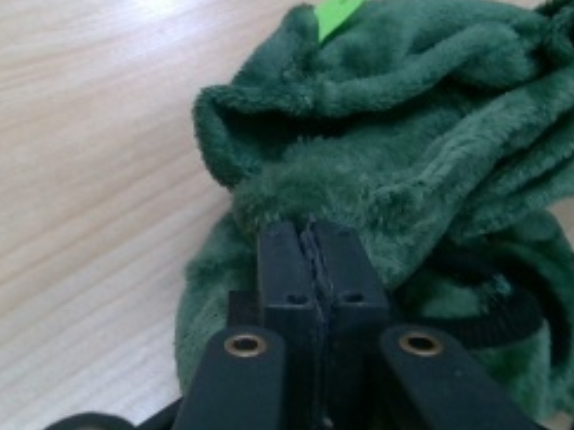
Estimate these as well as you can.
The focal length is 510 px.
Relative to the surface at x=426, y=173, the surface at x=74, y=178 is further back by 7.9cm.
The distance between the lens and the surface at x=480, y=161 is 14.6cm.
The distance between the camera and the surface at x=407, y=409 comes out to 6.3cm.
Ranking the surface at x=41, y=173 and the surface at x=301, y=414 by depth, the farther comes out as the surface at x=41, y=173.
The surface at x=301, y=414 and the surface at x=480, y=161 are 9.5cm apart.
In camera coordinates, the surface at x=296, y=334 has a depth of 7.9cm.
